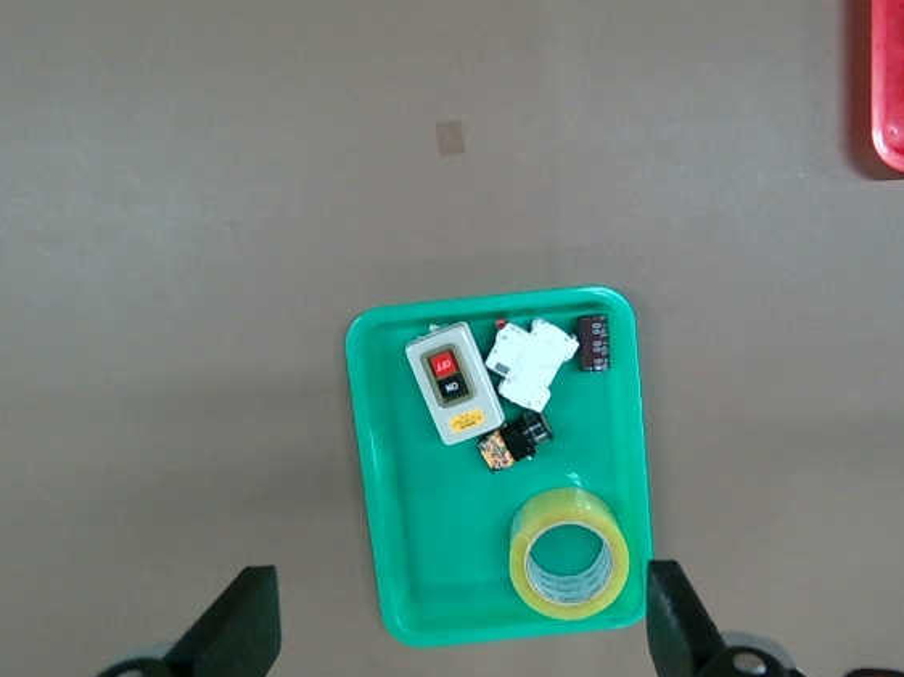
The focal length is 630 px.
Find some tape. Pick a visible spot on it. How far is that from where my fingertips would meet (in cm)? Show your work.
Where the fingertips would meet: pixel (466, 575), depth ≈ 16.4 cm
Tape: pixel (562, 597), depth ≈ 58.5 cm
Ahead = object depth − fingertip depth = 58.5 − 16.4 = 42.1 cm
Right of the fingertips ≈ 6.4 cm
Down from the fingertips ≈ 18.0 cm
Straight-line distance = √(ahead² + right² + down²) = √(42.1² + 6.4² + 18.0²) = 46.2 cm
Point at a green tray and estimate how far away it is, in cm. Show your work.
Position in the image: (441, 510)
Edge pixels: (486, 295), (519, 635)
Apparent span = √((519 − 486)² + (635 − 295)²) = 342 px
Real span ≈ 33.3 cm
Distance from the camera = focal length × real span / apparent span = 630 × 33.3 / 342 = 61.3 cm
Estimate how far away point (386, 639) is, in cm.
63.4
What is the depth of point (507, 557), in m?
0.62
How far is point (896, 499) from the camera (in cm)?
61.5
